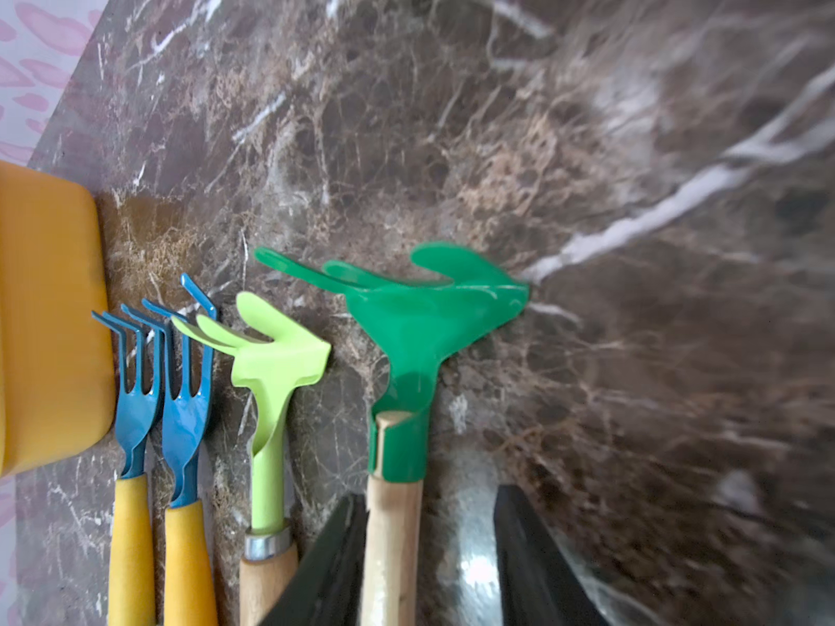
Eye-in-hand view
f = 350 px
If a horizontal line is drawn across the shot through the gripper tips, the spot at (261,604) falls below it.
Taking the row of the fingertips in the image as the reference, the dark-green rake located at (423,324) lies above it.
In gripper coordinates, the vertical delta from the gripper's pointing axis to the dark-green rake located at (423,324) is 34 mm up.
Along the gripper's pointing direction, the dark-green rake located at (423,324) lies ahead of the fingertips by 38 mm.
